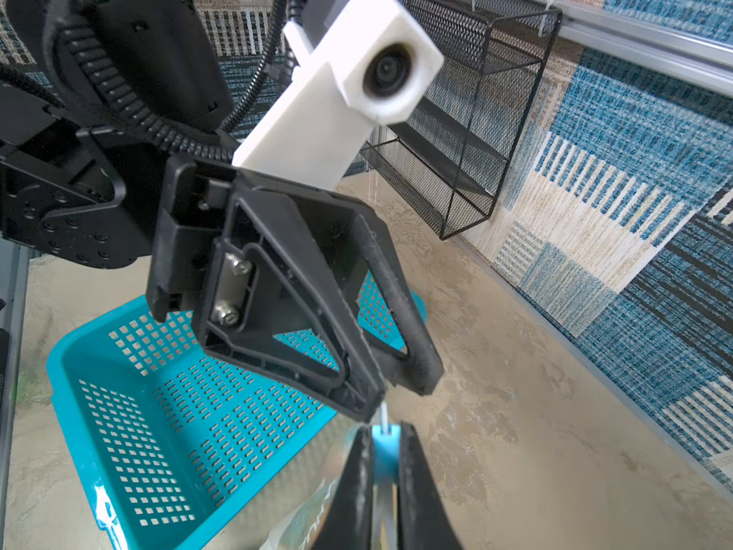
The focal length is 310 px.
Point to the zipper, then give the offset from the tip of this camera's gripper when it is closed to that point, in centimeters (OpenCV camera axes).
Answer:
[384,414], offset (0.1, -1.0, -0.2)

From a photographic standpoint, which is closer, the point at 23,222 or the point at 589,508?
the point at 23,222

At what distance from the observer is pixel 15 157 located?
0.147 meters

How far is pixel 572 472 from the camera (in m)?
0.382

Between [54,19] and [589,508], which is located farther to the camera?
[589,508]

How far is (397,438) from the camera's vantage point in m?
0.086

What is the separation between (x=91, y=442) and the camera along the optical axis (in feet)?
0.948

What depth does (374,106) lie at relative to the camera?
125 millimetres

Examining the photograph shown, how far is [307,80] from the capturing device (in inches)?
4.56

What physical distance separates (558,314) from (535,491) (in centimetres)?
28.7

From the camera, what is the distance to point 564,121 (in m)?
0.441

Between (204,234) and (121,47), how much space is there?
3.21 inches

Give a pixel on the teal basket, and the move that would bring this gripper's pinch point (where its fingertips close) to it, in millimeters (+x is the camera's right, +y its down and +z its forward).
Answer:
[164, 404], offset (-258, 104, 314)

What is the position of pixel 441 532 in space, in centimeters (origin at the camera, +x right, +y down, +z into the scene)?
(1.5, 4.6, 5.9)

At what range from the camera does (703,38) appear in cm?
27.4

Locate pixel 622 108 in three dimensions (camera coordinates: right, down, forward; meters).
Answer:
(0.329, -0.200, 0.375)

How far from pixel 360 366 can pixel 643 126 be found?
0.481 metres

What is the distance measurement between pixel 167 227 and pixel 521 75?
53.1 centimetres

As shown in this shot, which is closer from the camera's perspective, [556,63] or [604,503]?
[604,503]
